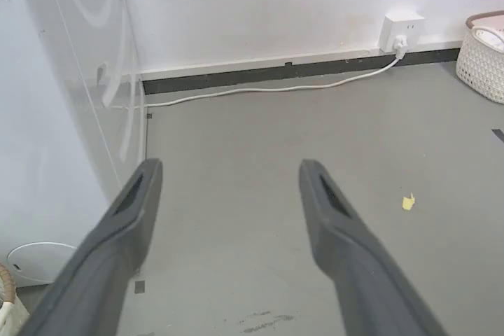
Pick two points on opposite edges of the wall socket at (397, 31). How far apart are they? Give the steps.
Physical size ≈ 11.5 cm
Opposite edges: (381, 31), (421, 31)
Size in pixels = 421 - 381 = 40 px
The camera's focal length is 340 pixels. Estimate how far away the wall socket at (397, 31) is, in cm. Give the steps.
Distance = focal length * physical size / size in pixels = 340 * 11.5 / 40 = 97.8 cm
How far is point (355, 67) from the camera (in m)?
1.034
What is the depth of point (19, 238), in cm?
46.4
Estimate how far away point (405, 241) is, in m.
0.635
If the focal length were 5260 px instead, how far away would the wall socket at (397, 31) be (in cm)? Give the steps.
Distance = focal length * physical size / size in pixels = 5260 * 11.5 / 40 = 1512.2 cm
